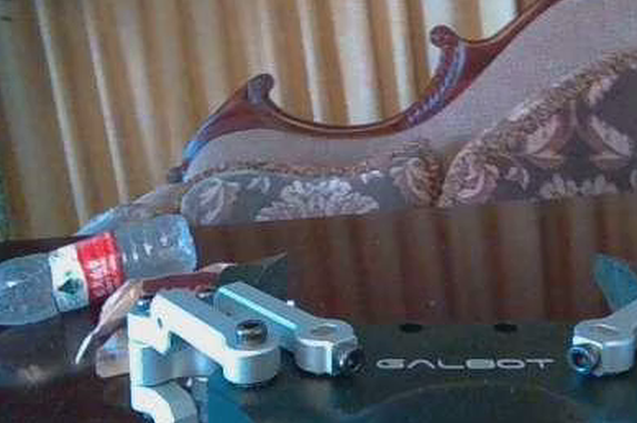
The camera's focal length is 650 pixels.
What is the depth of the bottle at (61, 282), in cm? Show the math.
Physical span ≈ 5.4 cm
Opposite edges: (52, 251), (70, 311)
Apparent span = √((70 − 52)² + (311 − 251)²) = 63 px
Depth = focal length × physical span ÷ apparent span = 650 × 5.4 ÷ 63 = 55.7 cm
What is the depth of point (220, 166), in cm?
176.6
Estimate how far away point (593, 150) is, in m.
1.552
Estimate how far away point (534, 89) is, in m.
1.761
